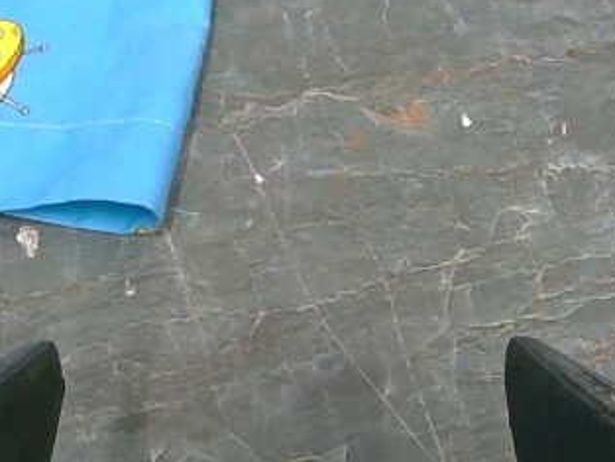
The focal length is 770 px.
Hey, which is nearer the camera, the spot at x=18, y=398 or the spot at x=297, y=345? -> The spot at x=18, y=398, by the look of it.
From the camera, how far is the spot at x=386, y=286? -> Estimated at 22.3 cm.
Compute the depth of the spot at x=484, y=461 in camera coordinates. -> I'd say 19.9 cm.
Say the depth of the spot at x=67, y=175. -> 22.0 cm or so.
Can you tell if the spot at x=207, y=260 is more than 10 cm away from the camera? True or false? -> True
From the viewpoint of this shot, is the spot at x=126, y=252 under 15 cm away? True or false? -> False
